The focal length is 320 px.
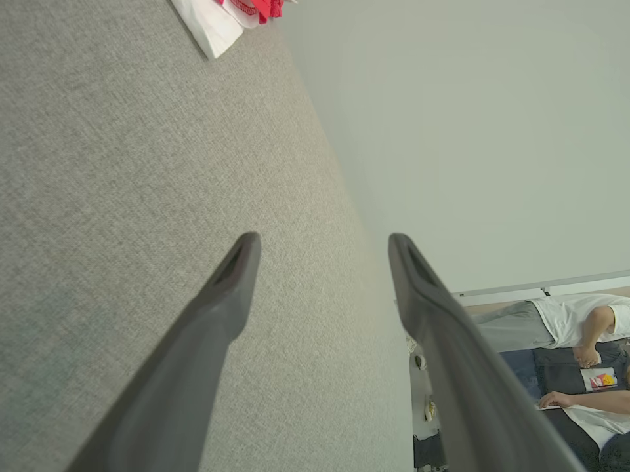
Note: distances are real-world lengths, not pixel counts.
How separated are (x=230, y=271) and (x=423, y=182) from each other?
76.0 centimetres

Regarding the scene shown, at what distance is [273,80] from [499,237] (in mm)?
745

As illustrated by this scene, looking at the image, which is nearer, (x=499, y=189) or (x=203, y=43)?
(x=203, y=43)

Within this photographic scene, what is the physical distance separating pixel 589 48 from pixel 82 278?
0.799m

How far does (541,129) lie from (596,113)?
9.5 cm

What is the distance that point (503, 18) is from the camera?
1.804 ft

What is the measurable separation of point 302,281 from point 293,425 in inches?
4.08

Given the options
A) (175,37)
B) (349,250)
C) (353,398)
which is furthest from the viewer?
(349,250)

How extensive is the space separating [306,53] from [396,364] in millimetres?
623

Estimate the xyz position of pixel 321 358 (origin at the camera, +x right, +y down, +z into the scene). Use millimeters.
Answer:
(5, 104, 274)

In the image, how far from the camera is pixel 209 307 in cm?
7.6

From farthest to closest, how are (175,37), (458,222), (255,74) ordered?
(458,222) → (255,74) → (175,37)

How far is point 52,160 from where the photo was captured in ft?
0.384

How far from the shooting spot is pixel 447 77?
0.628m

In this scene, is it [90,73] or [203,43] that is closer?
[90,73]

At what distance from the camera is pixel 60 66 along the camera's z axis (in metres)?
0.120

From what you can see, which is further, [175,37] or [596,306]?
[596,306]

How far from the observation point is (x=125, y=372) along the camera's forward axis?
0.448 feet

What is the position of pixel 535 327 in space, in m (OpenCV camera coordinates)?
(1.161, 0.482, 1.682)

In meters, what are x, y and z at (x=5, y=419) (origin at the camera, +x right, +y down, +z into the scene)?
(-0.106, 0.063, 0.105)

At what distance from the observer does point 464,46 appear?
58.9cm

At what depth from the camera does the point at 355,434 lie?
0.320 metres

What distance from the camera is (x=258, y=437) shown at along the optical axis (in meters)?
0.202
